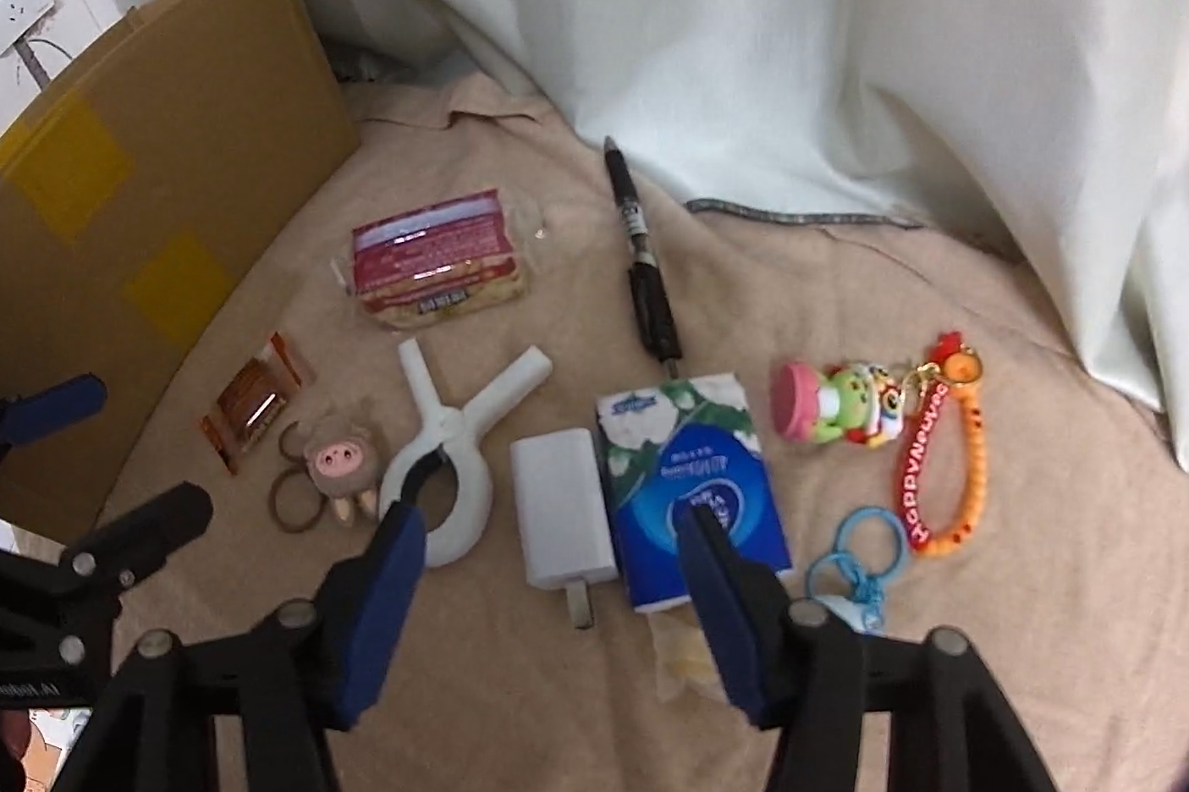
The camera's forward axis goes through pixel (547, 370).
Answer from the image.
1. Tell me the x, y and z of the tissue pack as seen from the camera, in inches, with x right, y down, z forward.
(1.7, 1.2, 6.0)
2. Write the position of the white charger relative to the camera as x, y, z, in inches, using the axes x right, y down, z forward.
(0.2, 1.6, 5.8)
